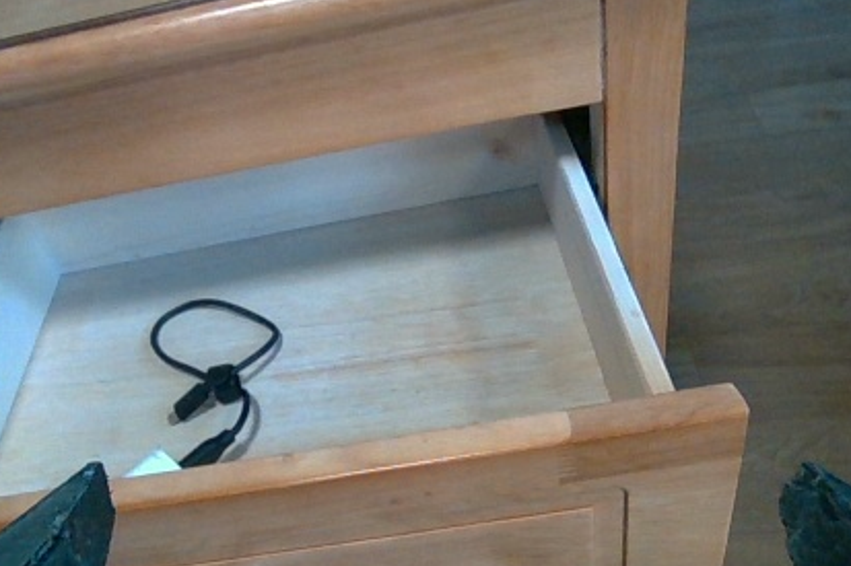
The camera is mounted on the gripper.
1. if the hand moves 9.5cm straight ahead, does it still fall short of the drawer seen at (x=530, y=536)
yes
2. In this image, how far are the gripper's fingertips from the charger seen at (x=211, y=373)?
36.3cm away.
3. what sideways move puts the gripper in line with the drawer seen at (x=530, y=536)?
5.2cm to the right, approximately.
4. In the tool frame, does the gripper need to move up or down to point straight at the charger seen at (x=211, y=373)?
Move down.
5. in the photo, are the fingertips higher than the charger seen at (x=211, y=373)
No.
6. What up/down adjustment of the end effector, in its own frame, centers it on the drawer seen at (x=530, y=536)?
A correction of 15.6cm down.
